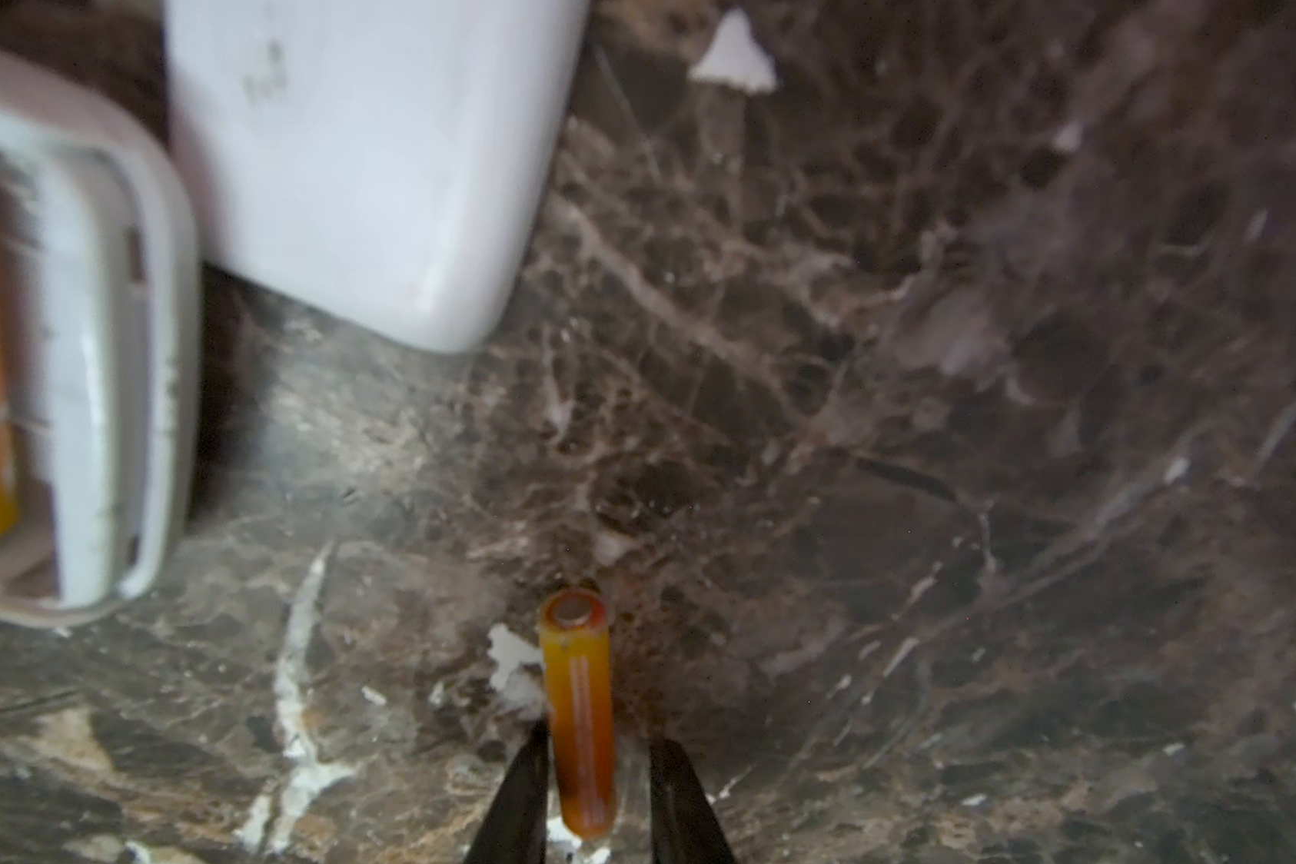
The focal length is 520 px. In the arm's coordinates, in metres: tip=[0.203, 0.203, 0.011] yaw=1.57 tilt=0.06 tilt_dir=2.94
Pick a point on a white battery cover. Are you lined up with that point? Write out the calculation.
White battery cover: at (357, 157)
Where the gripper would land: (590, 773)
Error right in the picture ≈ -0.022 m
Error up in the picture ≈ 0.091 m
Picture right, in the arm's axes = (cos(yaw), sin(yaw)) = (cos(1.57), sin(1.57)) = (0.001, 1.000)
Picture up, in the arm's axes = (-sin(yaw), cos(yaw)) = (-1.000, 0.001)
Move = error right × picture right + error up × picture up = -0.022 × (0.001, 1.000) + 0.091 × (-1.000, 0.001) = (-0.091, -0.022) m
Goal = tip + move = (0.203, 0.203) + (-0.091, -0.022) = (0.112, 0.181) m
Distance to move = √((-0.091)² + (-0.022)²) = 0.094 m
Lined up (within 0.02 m)? 0.094 ≥ 0.02, so no
